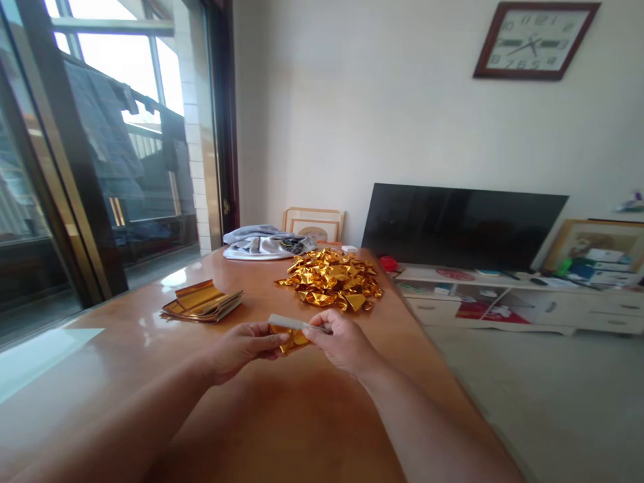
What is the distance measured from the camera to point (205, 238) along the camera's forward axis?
1.663 meters

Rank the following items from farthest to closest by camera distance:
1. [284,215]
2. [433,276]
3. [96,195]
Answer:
1. [284,215]
2. [433,276]
3. [96,195]

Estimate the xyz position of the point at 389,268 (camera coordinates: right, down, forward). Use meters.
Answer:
(0.481, 0.264, 1.536)

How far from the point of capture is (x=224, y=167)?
137.5 cm

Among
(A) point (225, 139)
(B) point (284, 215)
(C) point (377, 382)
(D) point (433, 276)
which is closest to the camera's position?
(C) point (377, 382)

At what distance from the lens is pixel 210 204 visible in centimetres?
152.0

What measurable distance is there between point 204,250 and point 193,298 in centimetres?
132.2

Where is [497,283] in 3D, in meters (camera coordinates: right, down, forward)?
(1.215, 0.393, 1.497)

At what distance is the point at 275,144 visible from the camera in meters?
1.537

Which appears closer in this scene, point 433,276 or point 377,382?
point 377,382

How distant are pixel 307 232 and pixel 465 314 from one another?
1.513 meters

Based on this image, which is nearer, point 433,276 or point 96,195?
point 96,195

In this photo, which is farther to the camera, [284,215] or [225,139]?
[284,215]

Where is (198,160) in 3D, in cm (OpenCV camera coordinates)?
(-79.4, -68.1, 138.1)

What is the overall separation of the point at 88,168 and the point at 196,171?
88.8cm

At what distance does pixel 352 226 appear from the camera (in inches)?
67.25

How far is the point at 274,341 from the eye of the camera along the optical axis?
1.048ft

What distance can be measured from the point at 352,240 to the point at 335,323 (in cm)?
137.2

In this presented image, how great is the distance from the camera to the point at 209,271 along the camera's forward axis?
169.2 centimetres

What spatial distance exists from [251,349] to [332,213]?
5.119 ft

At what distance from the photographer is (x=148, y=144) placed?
367.6 cm

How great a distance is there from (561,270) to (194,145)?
2995 mm

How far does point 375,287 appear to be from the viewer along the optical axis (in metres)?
0.692
